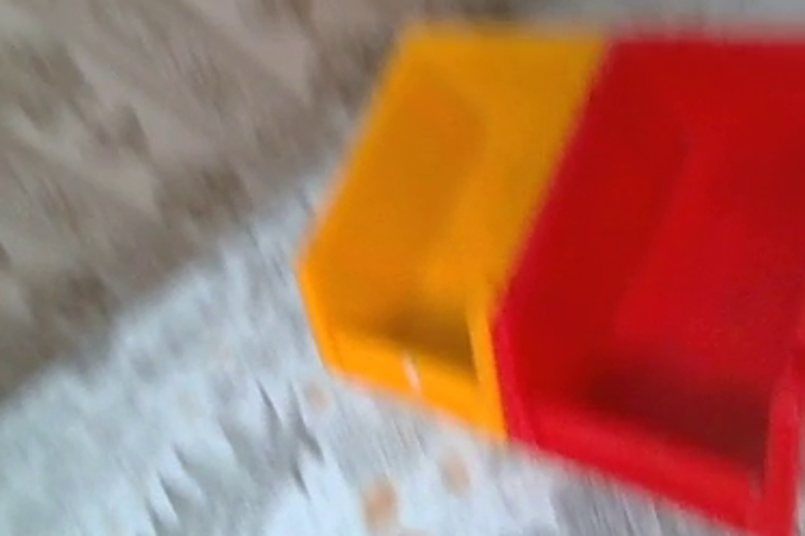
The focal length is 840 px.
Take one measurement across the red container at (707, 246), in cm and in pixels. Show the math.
True span ≈ 18.0 cm
Edges: (624, 479), (803, 38)
Apparent span = sqrt((803 - 624)^2 + (479 - 38)^2) = 476 px
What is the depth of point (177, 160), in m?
0.561
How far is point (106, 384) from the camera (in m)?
0.596
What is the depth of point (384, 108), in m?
0.430
